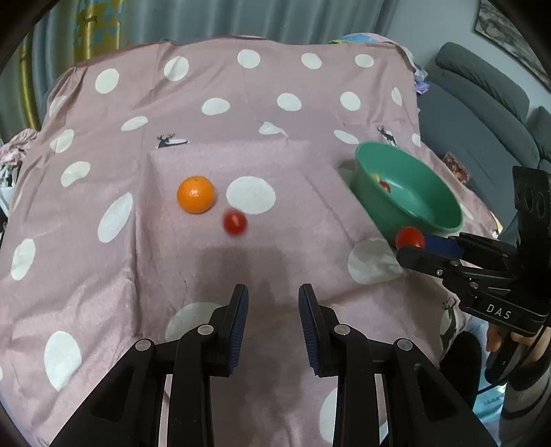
straight-line distance the pink dotted cloth at (103,275) to pixel (252,123) - 40.2 centimetres.
distance from camera to the pink dotted cloth at (103,275) - 16.3 centimetres.
closer to camera (pixel (355,120) vs pixel (252,123)) - Pixel (252,123).
